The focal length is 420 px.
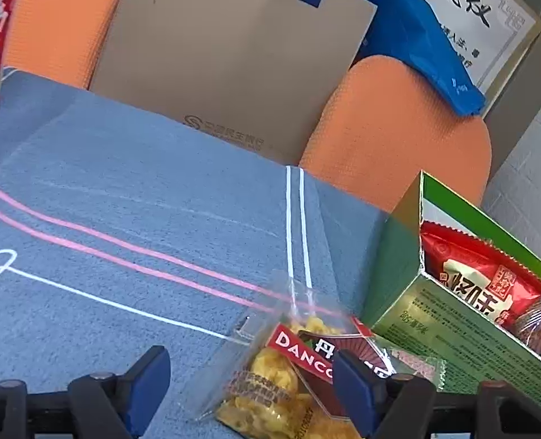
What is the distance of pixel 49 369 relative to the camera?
14.0cm

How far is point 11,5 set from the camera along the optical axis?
0.218m

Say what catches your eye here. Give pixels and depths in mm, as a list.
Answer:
- blue tablecloth (63, 257): 189 mm
- brown paper bag (235, 40): 641 mm
- green box (492, 352): 200 mm

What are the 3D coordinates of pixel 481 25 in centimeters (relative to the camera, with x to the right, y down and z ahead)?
(50.9, -47.9, 83.2)

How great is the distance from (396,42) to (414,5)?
7.6cm

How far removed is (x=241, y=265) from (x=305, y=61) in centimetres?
53.2

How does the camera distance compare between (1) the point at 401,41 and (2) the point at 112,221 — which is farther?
(1) the point at 401,41

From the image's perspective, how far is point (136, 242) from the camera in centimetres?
22.4

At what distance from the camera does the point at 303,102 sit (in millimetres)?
718

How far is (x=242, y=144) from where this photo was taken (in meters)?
0.737

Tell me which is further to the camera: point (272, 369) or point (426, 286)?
point (426, 286)

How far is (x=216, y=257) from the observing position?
9.68 inches

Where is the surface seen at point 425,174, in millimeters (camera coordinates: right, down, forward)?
(145, -44, 369)

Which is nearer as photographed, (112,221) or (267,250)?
(112,221)

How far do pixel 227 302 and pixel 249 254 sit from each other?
49 mm

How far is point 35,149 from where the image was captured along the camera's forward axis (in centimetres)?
24.7

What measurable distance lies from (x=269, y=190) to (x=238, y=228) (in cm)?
7.5

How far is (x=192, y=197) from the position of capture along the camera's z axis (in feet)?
0.933
